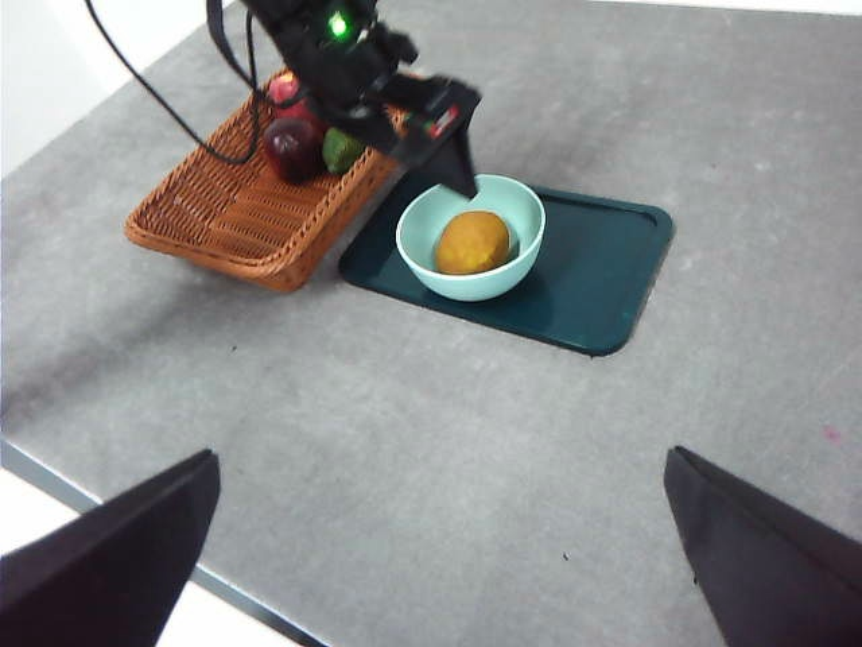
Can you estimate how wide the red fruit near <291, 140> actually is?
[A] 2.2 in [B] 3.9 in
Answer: A
